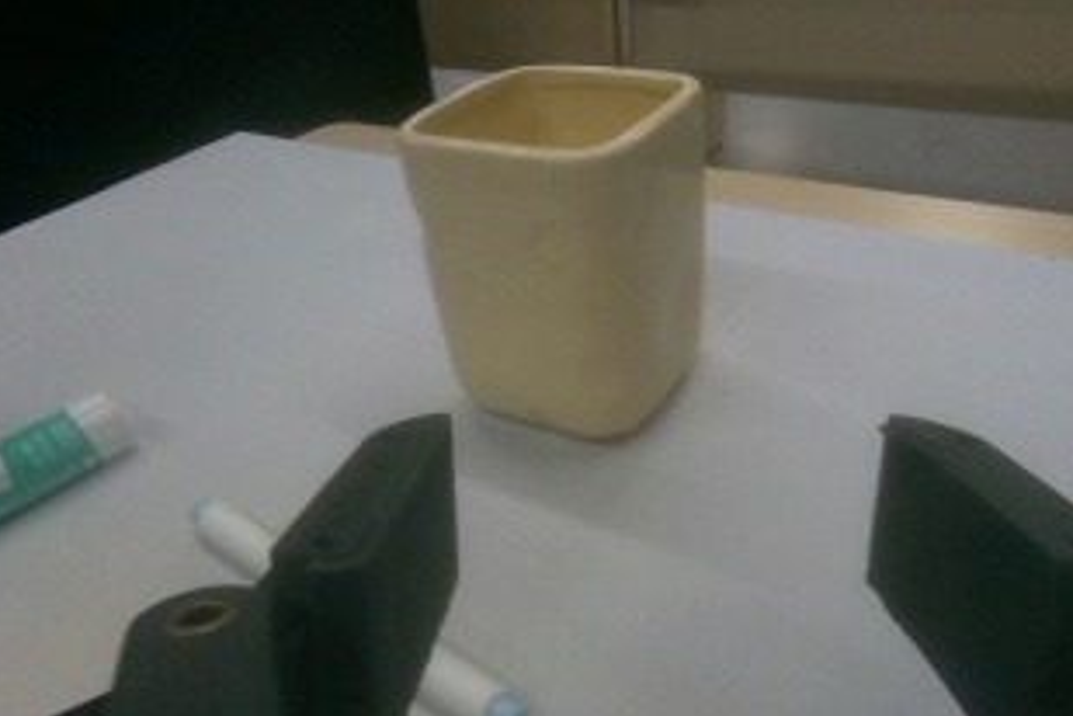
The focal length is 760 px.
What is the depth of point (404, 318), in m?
0.366
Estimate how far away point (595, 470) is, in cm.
27.2
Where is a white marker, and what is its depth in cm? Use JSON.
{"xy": [477, 703], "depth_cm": 19.3}
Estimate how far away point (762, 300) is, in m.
0.350
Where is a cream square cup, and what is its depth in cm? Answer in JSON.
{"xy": [553, 158], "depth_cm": 21.7}
